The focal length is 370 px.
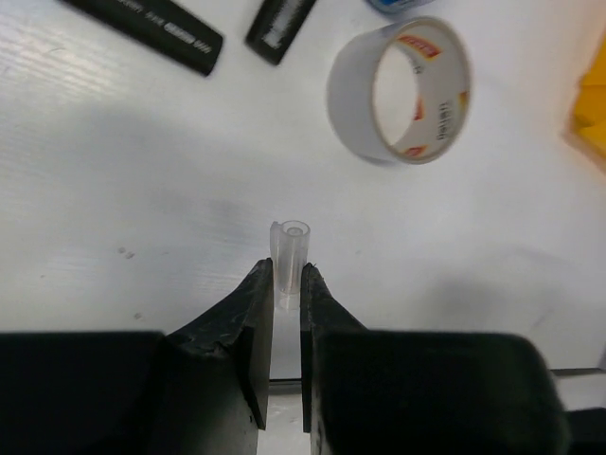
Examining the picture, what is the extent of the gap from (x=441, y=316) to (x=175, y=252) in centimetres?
26.2

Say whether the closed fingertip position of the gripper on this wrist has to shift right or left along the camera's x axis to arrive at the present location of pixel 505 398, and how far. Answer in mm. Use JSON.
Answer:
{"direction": "right", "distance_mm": 23}

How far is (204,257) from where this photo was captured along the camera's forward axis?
233 millimetres

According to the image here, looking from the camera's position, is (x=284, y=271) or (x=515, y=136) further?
(x=515, y=136)

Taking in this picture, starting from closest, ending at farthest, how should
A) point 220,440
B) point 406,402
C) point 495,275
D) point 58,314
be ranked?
point 406,402
point 220,440
point 58,314
point 495,275

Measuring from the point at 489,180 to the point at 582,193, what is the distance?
0.174m

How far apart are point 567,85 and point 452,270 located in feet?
0.706

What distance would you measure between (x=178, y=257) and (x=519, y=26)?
12.97 inches

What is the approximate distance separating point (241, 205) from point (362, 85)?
0.101m

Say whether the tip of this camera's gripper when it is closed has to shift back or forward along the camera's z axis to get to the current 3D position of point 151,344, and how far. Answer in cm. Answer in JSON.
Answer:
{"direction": "back", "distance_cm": 11.2}

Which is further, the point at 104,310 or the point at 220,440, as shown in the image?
the point at 104,310

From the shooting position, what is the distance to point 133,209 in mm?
205

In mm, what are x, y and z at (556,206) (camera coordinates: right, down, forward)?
(280, -27, 407)

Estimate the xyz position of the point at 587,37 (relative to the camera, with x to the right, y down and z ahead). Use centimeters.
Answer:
(27.4, -18.6, 35.5)

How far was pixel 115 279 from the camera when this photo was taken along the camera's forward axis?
211 millimetres

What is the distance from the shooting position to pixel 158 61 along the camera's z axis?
192 mm

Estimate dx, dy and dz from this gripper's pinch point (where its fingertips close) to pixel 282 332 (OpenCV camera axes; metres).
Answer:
(-0.009, 0.058, 0.127)

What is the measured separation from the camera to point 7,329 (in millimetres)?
192

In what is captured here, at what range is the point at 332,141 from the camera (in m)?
0.254

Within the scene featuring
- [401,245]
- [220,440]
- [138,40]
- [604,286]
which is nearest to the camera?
[220,440]

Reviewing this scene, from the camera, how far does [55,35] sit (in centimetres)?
17.0

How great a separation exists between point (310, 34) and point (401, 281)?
0.206 m

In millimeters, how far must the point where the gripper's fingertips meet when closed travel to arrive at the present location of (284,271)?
7

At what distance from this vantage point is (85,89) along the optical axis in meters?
0.181

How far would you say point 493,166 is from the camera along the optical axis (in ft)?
1.114

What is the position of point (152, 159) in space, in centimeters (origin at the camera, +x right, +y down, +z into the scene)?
(-8.3, -3.9, 20.4)
